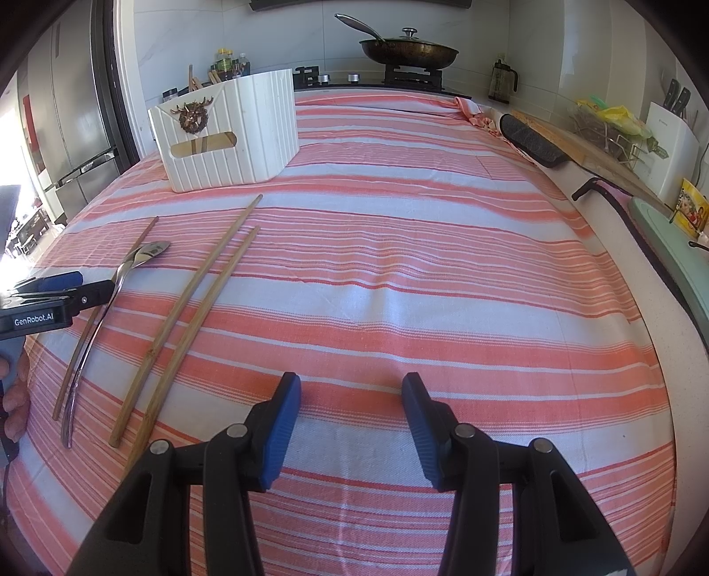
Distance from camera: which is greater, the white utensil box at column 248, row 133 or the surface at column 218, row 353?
the white utensil box at column 248, row 133
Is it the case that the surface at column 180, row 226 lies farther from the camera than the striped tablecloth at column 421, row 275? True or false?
true
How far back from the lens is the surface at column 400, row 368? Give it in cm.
12.9 centimetres
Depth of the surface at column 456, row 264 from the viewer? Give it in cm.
17.4 centimetres
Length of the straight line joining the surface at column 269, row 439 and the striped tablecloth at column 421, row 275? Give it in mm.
133 millimetres
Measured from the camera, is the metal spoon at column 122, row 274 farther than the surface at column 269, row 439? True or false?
true
